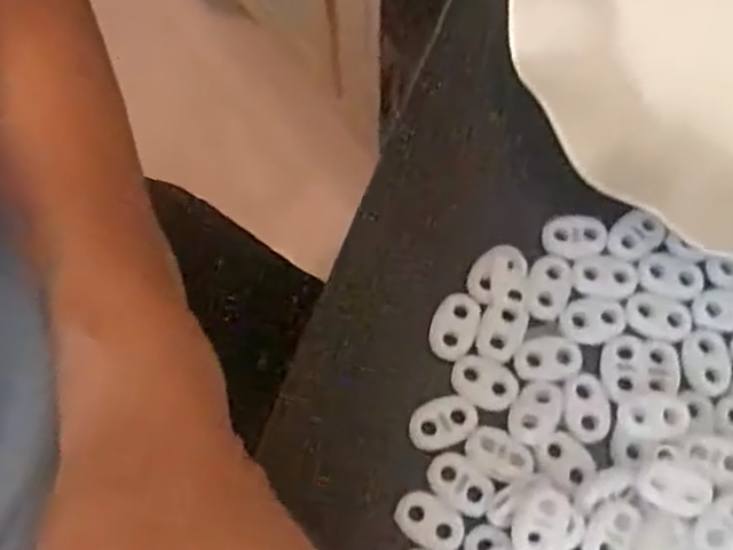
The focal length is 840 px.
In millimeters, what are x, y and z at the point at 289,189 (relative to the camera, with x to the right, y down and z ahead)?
(-119, -132, 1308)

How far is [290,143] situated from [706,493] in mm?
1047

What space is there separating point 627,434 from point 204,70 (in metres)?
1.060

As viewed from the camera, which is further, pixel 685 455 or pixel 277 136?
pixel 277 136

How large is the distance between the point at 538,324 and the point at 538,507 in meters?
0.062

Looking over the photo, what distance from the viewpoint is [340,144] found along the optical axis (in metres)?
1.216

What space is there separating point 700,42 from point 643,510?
0.177 meters

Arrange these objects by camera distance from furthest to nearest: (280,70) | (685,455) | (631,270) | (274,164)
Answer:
(274,164) > (280,70) > (631,270) > (685,455)

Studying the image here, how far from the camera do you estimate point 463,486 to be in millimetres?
269

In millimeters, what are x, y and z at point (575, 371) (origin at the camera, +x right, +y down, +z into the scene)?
(69, 32, 277)

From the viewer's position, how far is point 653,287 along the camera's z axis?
0.941 ft

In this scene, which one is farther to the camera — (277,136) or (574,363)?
(277,136)

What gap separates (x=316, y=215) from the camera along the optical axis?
4.322 ft

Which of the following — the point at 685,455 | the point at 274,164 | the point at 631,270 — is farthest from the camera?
the point at 274,164

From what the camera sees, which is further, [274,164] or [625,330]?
[274,164]

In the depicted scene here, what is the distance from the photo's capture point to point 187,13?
1.152m

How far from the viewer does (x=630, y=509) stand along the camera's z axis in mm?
259

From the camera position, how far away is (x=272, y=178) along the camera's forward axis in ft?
4.278

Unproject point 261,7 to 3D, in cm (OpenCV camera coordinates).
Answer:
(-13.0, -33.2, 105.0)

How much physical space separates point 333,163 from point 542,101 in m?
0.969

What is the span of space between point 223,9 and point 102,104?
34.53 inches

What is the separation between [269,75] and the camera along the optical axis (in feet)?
3.814

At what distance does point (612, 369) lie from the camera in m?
0.278
